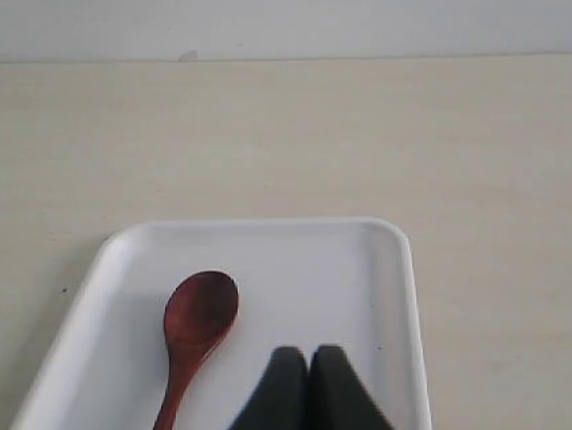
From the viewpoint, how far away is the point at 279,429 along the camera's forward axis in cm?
8.7

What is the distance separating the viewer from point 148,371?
0.354m

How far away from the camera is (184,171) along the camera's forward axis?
514mm

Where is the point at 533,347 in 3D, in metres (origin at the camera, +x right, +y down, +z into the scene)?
(0.129, 0.069, 0.342)

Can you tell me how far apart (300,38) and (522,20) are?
210mm

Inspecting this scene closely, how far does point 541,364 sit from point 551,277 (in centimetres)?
6.8

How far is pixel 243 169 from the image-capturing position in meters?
0.508

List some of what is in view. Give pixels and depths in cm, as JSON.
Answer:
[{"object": "spoon", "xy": [187, 366], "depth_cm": 34.1}, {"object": "tray", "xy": [392, 311], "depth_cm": 37.0}]

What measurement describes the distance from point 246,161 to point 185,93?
0.144 metres

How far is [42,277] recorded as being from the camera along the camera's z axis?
426 millimetres

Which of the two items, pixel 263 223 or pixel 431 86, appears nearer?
pixel 263 223

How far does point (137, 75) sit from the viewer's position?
66.6cm

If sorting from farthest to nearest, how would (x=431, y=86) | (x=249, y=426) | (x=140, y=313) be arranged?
(x=431, y=86)
(x=140, y=313)
(x=249, y=426)

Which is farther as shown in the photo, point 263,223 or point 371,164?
point 371,164

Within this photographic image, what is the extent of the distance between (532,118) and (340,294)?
255 millimetres

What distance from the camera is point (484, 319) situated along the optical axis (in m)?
0.361

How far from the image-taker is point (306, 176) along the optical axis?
0.492 meters

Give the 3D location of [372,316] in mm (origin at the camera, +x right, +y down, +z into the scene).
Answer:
(49, 57, 370)
